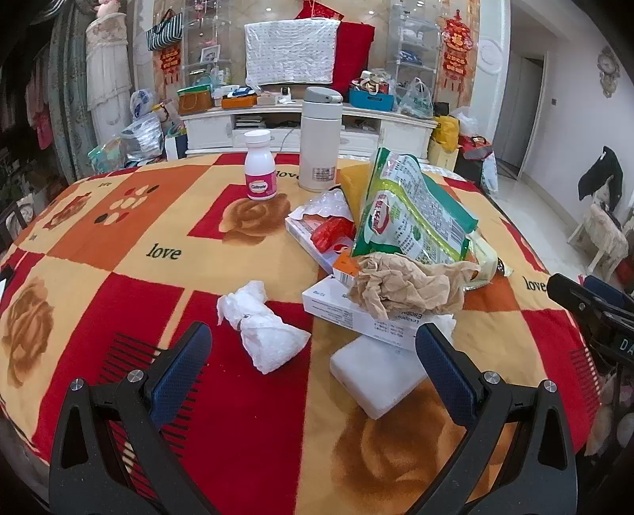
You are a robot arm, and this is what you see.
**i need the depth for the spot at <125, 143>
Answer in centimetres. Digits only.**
144.7

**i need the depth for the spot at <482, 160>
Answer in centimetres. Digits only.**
153.9

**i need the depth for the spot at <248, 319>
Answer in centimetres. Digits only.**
17.3

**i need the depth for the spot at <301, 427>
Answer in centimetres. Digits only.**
14.4

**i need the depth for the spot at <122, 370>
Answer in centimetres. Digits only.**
15.4

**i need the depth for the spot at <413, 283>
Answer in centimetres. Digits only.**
14.1

